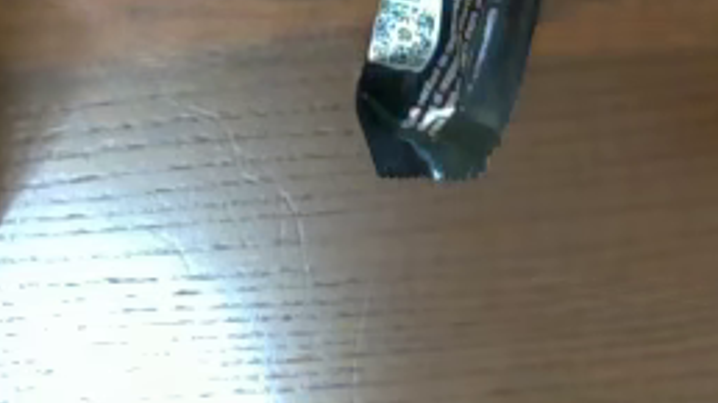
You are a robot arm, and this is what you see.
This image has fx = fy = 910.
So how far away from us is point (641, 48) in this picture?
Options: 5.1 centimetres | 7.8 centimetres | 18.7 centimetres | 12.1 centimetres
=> 18.7 centimetres
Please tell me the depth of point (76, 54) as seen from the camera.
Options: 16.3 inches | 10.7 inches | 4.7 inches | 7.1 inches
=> 7.1 inches
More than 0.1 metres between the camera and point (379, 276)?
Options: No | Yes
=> Yes
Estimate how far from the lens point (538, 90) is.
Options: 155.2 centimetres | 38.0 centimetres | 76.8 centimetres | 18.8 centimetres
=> 18.8 centimetres
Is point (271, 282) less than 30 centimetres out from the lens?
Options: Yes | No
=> Yes
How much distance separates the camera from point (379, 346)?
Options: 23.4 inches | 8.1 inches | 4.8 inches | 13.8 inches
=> 8.1 inches
